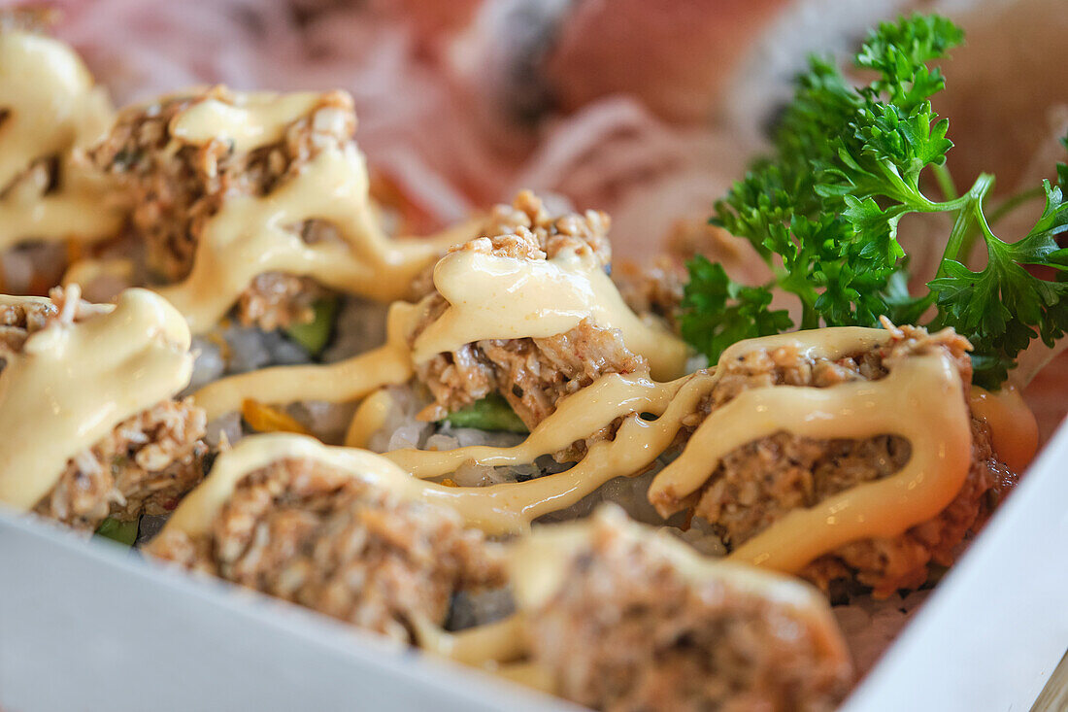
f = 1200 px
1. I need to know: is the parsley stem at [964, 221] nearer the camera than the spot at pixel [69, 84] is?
Yes.
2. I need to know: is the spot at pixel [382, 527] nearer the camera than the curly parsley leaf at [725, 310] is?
Yes.
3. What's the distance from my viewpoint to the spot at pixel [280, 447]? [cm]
Maybe 11.1 centimetres.
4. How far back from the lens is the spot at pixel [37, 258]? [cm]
I'd estimate 16.0 centimetres.
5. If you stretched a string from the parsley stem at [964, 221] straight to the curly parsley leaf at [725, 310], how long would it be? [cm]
It comes to 2.8 centimetres.
